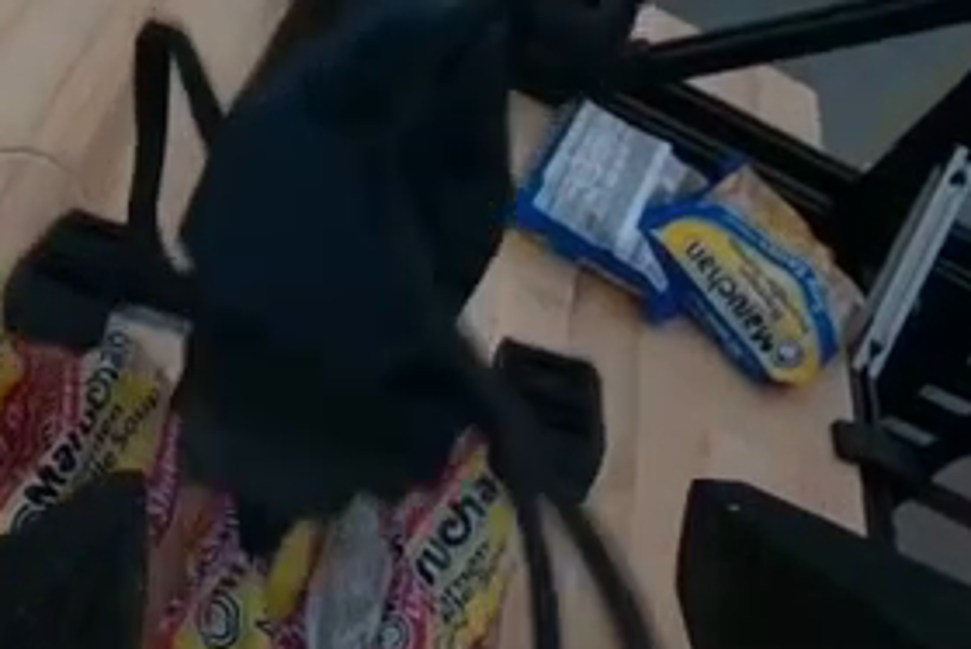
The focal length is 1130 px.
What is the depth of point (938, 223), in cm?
71.9
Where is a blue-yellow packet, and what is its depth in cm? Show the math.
Position in the image: (757, 286)
Endpoints: (678, 201), (832, 356)
Span in the image = √((832 − 678)² + (356 − 201)²) = 218 px
Actual span ≈ 12.9 cm
Depth = focal length × actual span / span in the image = 1130 × 12.9 / 218 = 66.9 cm
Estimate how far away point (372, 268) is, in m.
0.224
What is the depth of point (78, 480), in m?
0.402
